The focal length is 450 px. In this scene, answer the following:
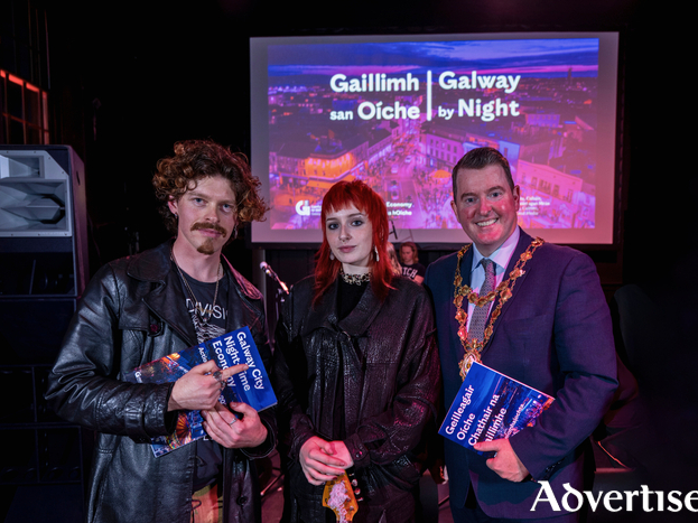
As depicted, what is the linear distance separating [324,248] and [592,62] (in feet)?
14.5

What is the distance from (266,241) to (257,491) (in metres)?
3.73

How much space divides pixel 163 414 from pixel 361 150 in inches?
159

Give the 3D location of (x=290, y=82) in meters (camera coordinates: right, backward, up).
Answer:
(-0.64, -4.92, 1.97)

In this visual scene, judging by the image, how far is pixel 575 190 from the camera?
4763mm

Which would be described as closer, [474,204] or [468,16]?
[474,204]

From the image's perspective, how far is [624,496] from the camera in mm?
2900

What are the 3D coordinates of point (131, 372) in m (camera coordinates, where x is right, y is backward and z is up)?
(-0.66, -1.39, -0.34)

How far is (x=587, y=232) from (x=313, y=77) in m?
3.43

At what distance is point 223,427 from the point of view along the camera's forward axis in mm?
1388

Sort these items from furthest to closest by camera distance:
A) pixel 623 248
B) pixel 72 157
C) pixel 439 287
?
pixel 623 248, pixel 72 157, pixel 439 287

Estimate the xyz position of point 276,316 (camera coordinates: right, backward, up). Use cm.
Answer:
(-86, -533, -65)

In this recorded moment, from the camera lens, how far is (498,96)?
4736mm

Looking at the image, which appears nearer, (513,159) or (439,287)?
(439,287)

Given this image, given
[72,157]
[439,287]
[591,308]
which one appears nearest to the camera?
[591,308]

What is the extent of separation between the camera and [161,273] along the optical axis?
1547 mm

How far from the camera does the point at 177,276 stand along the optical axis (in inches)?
62.9

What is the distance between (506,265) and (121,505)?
1.50m

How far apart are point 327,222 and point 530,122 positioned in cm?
390

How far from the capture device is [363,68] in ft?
15.8

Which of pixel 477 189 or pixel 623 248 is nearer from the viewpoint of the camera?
pixel 477 189

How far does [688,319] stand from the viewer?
2.25m

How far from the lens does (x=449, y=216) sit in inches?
194
